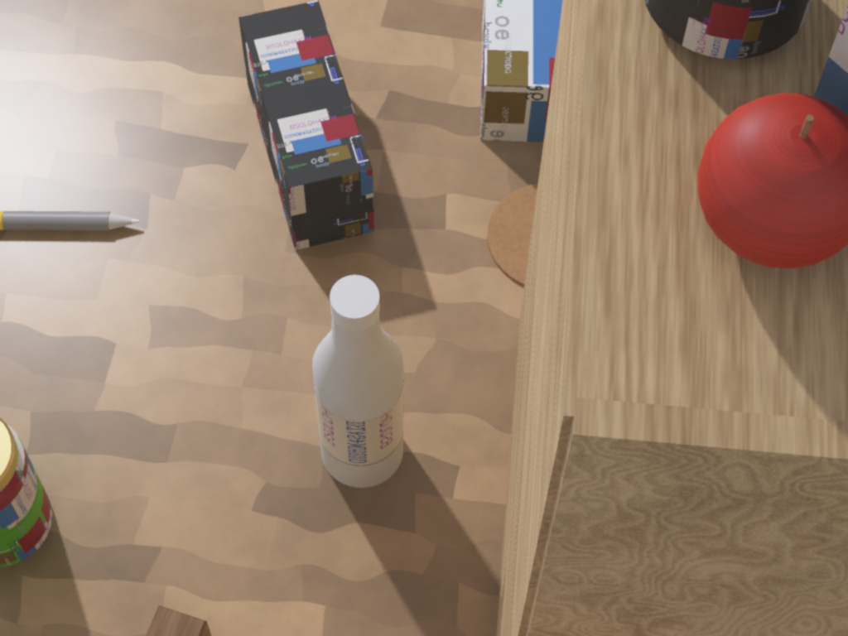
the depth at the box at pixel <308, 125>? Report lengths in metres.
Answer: 1.24 m
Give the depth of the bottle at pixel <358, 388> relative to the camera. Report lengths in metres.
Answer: 1.07 m
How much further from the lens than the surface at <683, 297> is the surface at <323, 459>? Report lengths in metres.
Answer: 0.61 m
